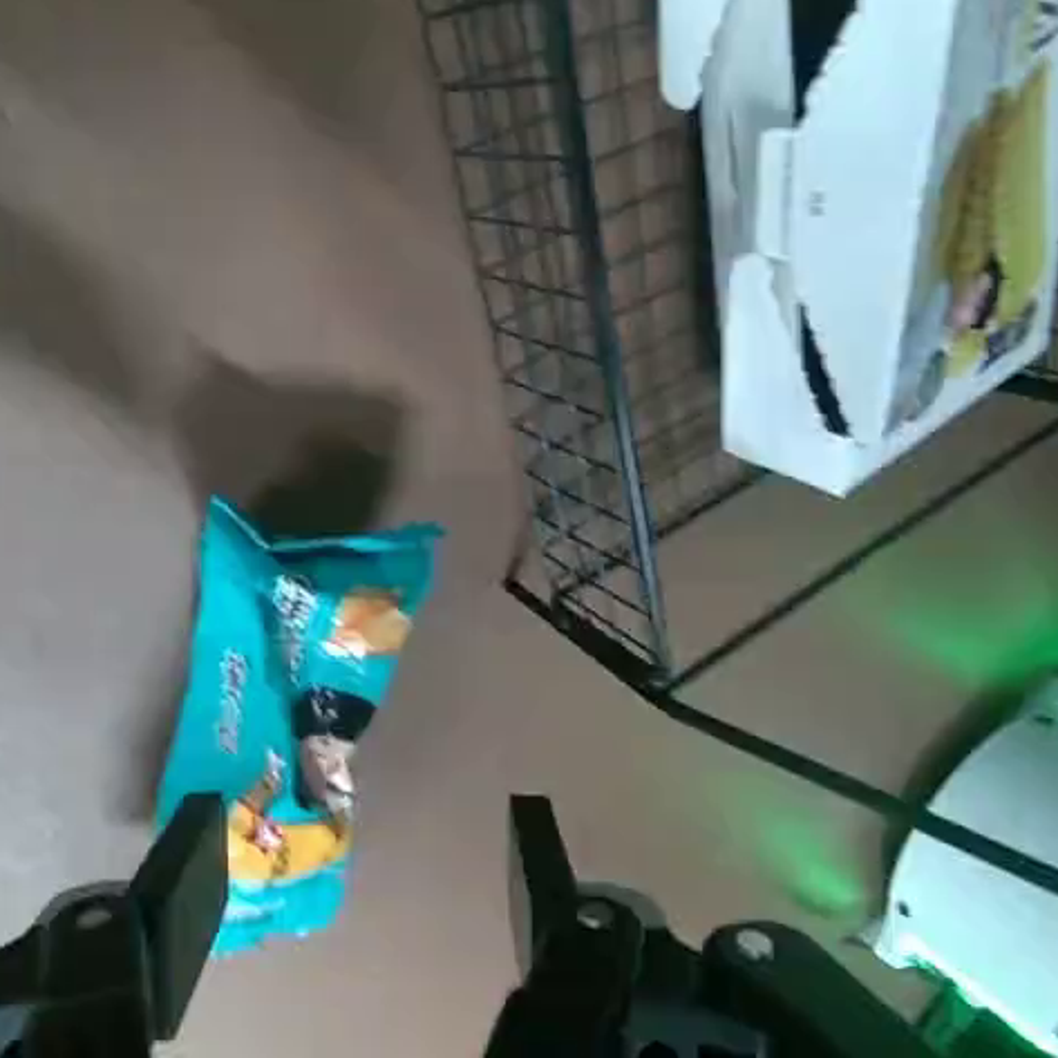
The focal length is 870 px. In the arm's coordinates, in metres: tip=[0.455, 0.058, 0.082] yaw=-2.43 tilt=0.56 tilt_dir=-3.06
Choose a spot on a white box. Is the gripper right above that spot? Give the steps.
White box: pixel (886, 209)
Where the gripper would land: (297, 711)
Error right in the image ≈ 0.127 m
Error up in the image ≈ 0.098 m
Image right, in the arm's axes = (cos(yaw), sin(yaw)) = (cos(-2.43), sin(-2.43)) = (-0.757, -0.653)
Image up, in the arm's axes = (-sin(yaw), cos(yaw)) = (0.653, -0.757)
Move = error right × image right + error up × image up = 0.127 × (-0.757, -0.653) + 0.098 × (0.653, -0.757) = (-0.032, -0.157) m
Target = tip + move = (0.455, 0.058) + (-0.032, -0.157) = (0.423, -0.099) m
Length of the move = √((-0.032)² + (-0.157)²) = 0.160 m
Lined up (within 0.02 m)? 0.160 ≥ 0.02, so no
